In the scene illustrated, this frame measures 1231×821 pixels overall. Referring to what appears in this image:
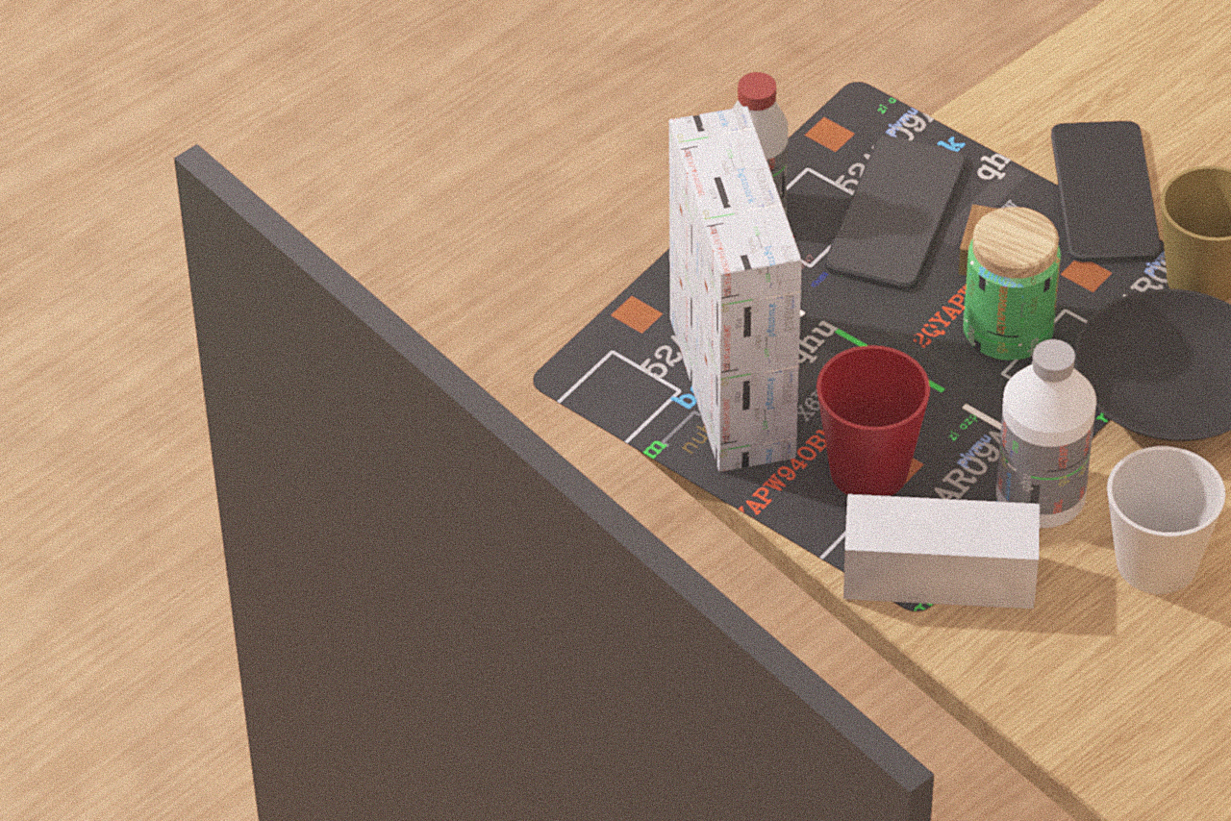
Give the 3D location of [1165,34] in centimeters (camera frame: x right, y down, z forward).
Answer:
(45.6, -31.2, 357.7)

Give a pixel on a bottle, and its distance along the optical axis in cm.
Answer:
[1046,435], 314.8 cm

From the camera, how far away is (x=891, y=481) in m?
3.230

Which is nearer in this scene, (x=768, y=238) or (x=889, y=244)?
(x=768, y=238)

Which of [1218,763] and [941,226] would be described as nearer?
[1218,763]

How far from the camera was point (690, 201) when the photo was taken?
124.97 inches

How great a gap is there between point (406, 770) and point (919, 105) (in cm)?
155.1

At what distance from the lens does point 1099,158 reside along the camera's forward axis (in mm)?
3469

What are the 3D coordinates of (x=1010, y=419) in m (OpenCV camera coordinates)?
(0.289, 0.007, 3.161)

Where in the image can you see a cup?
[1198, 231]

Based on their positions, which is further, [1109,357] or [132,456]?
[132,456]

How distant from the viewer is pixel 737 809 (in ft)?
8.973

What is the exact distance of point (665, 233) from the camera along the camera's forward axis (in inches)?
172.70

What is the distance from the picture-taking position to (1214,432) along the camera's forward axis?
10.704 ft

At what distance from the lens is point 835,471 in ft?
10.626

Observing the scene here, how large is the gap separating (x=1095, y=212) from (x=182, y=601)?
1.077m

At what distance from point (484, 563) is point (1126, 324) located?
71.1cm

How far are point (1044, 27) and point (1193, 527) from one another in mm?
1469

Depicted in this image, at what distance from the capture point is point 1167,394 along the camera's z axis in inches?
130.19
